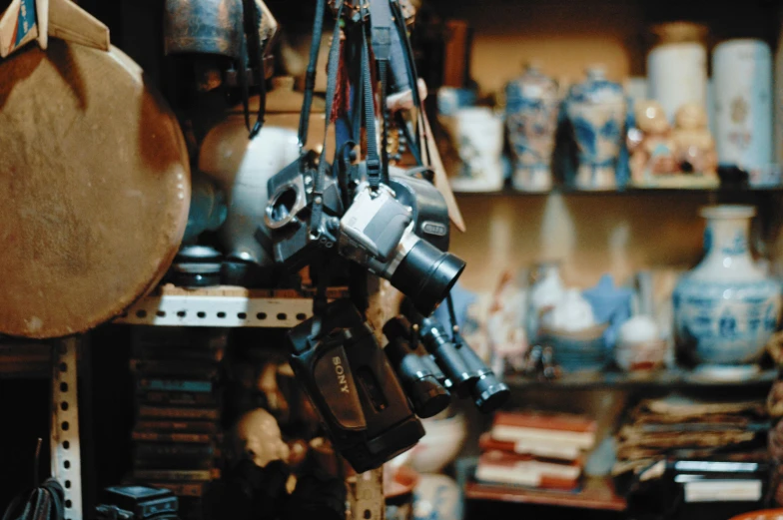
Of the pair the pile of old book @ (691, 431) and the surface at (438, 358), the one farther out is the pile of old book @ (691, 431).
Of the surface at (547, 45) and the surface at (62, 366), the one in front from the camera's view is the surface at (62, 366).
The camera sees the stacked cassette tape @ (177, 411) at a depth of 4.8 feet.
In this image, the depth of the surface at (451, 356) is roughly 4.3 feet.
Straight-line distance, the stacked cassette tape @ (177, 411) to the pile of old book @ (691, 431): 2.7 feet.
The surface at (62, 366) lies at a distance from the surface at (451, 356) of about 1.5 feet.
